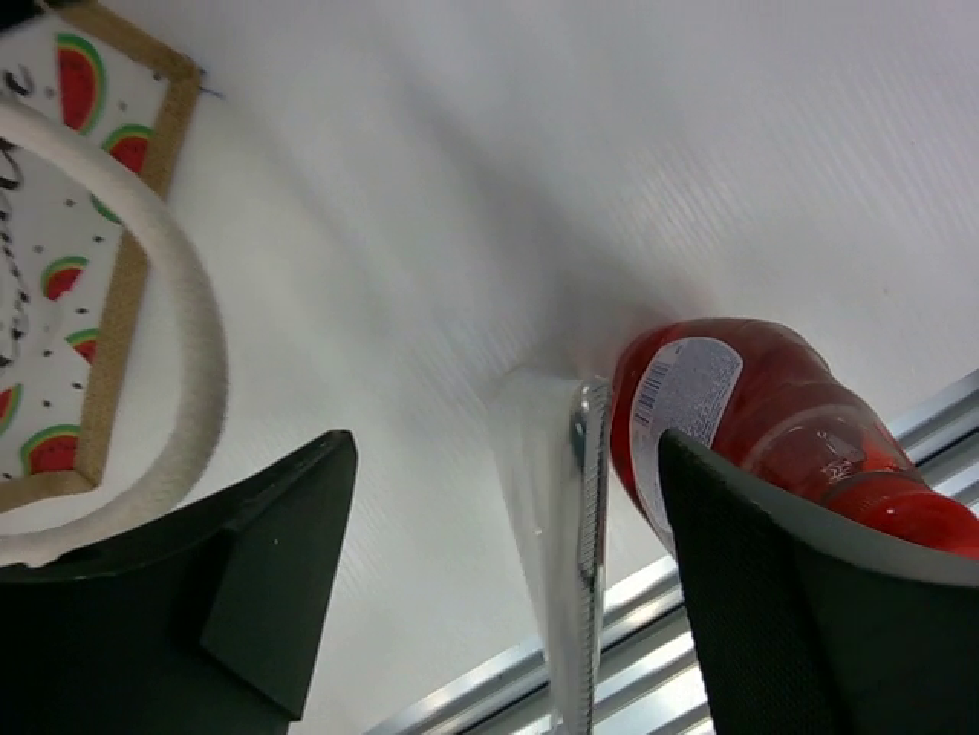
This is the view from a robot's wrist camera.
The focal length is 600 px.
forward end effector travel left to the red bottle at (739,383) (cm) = 3
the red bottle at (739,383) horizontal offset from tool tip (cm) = right 7
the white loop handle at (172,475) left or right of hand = left
